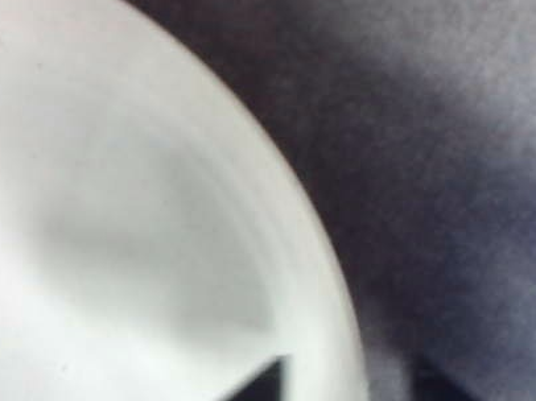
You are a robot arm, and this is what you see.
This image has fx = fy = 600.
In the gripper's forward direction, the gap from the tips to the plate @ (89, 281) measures 1.4 centimeters.
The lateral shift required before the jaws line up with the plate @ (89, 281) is 6.0 centimeters to the left.
